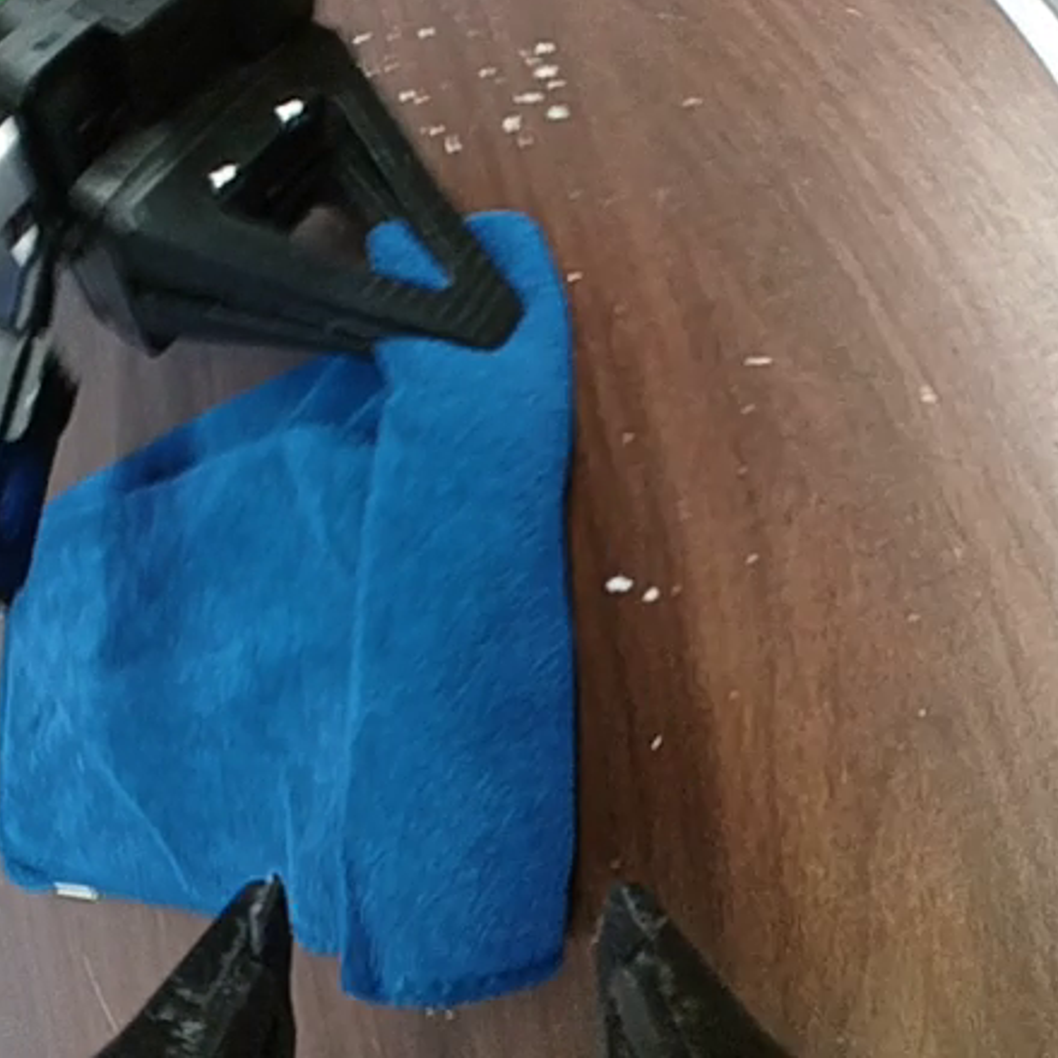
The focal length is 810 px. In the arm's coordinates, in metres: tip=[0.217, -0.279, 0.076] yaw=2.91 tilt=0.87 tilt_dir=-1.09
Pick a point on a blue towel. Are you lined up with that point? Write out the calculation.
Blue towel: pixel (287, 660)
Going straight down, the gripper lands at: (653, 832)
Offset right in the picture ≈ -0.079 m
Offset up in the picture ≈ 0.035 m
Picture right, in the arm's axes = (cos(yaw), sin(yaw)) = (cos(2.91), sin(2.91)) = (-0.973, 0.230)
Picture up, in the arm's axes = (-sin(yaw), cos(yaw)) = (-0.230, -0.973)
Move = offset right · picture right + offset up · picture up = -0.079 · (-0.973, 0.230) + 0.035 · (-0.230, -0.973) = (0.069, -0.052) m
Target = tip + move = (0.217, -0.279) + (0.069, -0.052) = (0.286, -0.331) m
Distance to move = √(0.069² + (-0.052)²) = 0.086 m
Lined up (within 0.02 m)? 0.086 ≥ 0.02, so no
